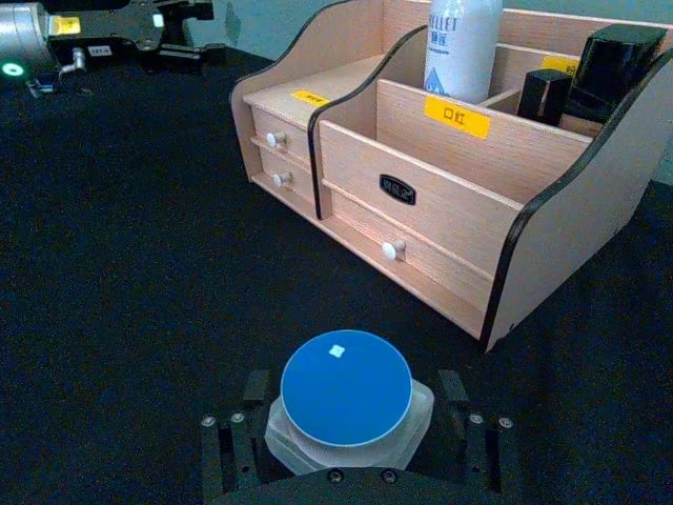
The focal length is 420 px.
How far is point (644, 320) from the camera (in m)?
0.246
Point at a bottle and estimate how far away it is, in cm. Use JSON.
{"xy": [464, 26], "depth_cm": 24.6}
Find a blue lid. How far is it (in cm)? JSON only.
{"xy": [347, 379], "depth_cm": 16.8}
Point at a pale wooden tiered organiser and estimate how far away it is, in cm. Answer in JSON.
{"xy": [522, 209], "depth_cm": 18.6}
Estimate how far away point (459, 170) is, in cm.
28.4
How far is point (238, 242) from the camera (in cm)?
33.8
